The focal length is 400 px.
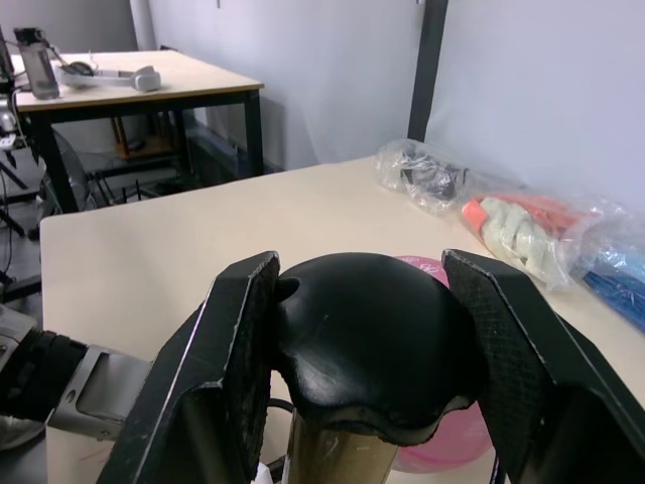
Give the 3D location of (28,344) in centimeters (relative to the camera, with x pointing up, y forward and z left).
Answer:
(-7.5, 28.0, 21.2)

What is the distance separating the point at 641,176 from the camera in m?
0.669

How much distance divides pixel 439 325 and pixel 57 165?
156.5cm

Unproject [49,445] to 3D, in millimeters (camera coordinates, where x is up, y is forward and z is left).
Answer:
(-185, 351, 246)

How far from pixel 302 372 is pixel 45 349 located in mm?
298

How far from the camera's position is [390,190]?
0.836 meters

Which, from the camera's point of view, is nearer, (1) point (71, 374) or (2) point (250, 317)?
(2) point (250, 317)

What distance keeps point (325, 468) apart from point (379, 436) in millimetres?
36

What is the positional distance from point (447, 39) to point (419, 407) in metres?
1.075

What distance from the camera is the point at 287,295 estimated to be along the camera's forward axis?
0.085 meters

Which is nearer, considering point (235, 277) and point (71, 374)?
point (235, 277)

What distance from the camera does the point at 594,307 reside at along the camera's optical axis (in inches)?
20.73

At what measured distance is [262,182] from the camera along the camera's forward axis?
0.867 meters

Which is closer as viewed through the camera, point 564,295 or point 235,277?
point 235,277

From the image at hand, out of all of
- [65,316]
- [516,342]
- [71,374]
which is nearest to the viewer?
[516,342]

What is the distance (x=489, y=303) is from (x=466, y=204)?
2.186 feet

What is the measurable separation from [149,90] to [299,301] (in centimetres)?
154.0

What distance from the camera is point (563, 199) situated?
692mm

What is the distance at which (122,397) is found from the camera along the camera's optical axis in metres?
0.298

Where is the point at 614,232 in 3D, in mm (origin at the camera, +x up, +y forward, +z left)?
(12, 581, -438)

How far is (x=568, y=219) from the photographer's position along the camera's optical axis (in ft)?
2.056

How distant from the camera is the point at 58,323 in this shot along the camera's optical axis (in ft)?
1.587

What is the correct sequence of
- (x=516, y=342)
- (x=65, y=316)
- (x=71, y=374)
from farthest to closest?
(x=65, y=316) → (x=71, y=374) → (x=516, y=342)
